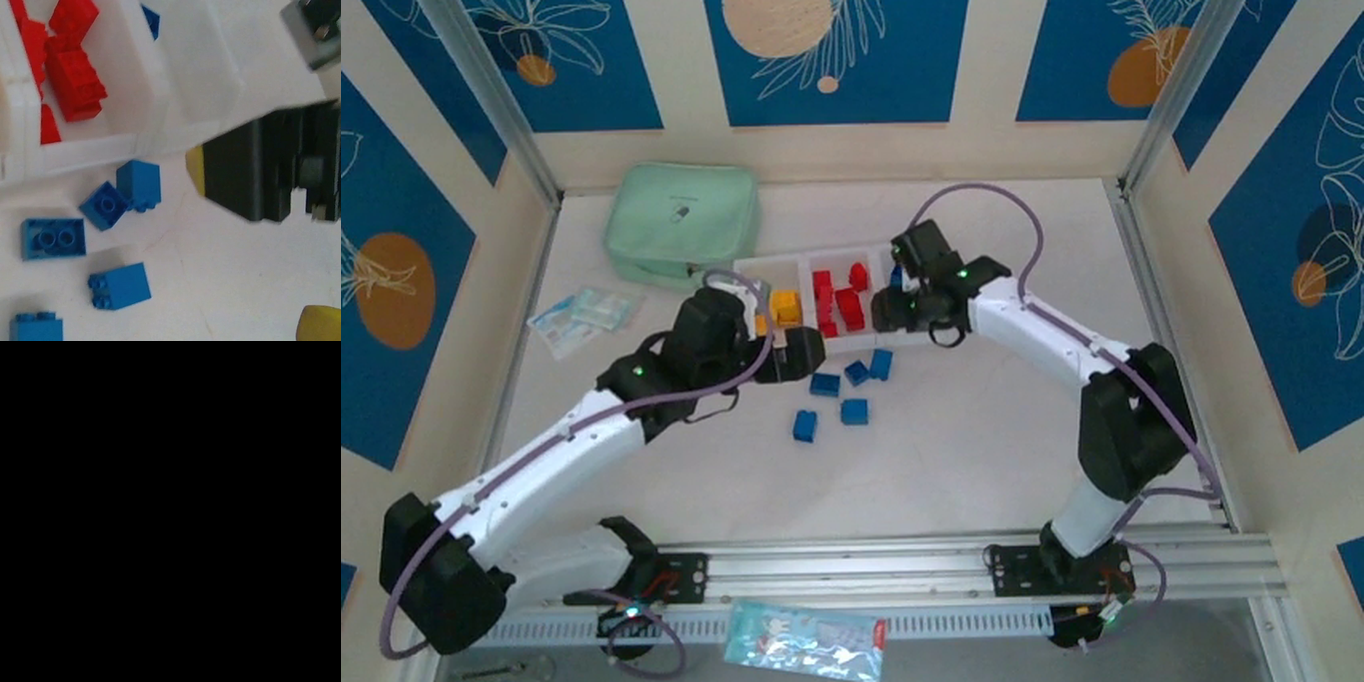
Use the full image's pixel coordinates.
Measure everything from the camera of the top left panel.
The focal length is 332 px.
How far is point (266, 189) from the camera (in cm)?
18.4
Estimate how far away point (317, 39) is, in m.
0.177
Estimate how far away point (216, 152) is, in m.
0.195
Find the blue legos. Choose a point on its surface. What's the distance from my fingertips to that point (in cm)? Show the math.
Where the fingertips would meet: pixel (132, 324), depth ≈ 9.4 cm
Blue legos: pixel (119, 286), depth ≈ 26.9 cm
Forward = object depth - fingertip depth = 26.9 - 9.4 = 17.5 cm
Right of the fingertips ≈ -0.7 cm
Down from the fingertips ≈ 3.5 cm
Straight-line distance = sqrt(forward^2 + right^2 + down^2) = sqrt(17.5^2 + (-0.7)^2 + 3.5^2) = 17.9 cm
